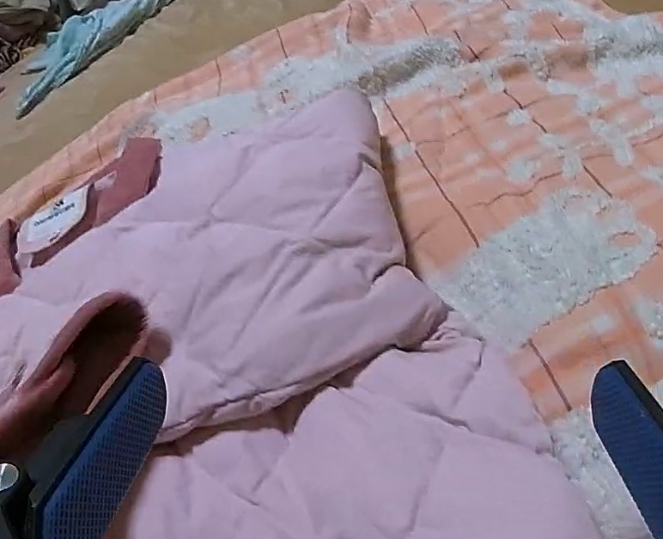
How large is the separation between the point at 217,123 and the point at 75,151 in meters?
0.262

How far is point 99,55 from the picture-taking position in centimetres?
95.6

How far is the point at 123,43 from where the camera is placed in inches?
37.19

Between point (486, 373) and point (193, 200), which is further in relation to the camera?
point (193, 200)

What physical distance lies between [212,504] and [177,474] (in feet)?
0.086

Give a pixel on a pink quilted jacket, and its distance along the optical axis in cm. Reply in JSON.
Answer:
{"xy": [298, 326], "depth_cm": 22.3}

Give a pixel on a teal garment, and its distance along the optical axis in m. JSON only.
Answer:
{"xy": [109, 16], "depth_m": 0.978}

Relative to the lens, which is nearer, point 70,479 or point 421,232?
point 70,479

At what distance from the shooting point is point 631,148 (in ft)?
0.860

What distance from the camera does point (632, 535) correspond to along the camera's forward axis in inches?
5.89

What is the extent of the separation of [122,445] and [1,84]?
5.718 ft

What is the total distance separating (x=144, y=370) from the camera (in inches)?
4.36

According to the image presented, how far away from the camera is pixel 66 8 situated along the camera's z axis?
208.9cm

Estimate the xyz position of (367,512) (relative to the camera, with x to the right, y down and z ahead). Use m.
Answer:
(0.011, 0.085, 0.170)

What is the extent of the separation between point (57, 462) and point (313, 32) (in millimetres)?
506

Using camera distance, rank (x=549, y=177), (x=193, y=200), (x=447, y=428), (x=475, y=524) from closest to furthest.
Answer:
(x=475, y=524) → (x=447, y=428) → (x=549, y=177) → (x=193, y=200)

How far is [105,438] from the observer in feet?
0.301

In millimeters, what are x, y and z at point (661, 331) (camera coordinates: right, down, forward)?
(137, 29, 190)

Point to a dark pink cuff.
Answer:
[83, 343]

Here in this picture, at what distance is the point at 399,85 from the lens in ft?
1.274
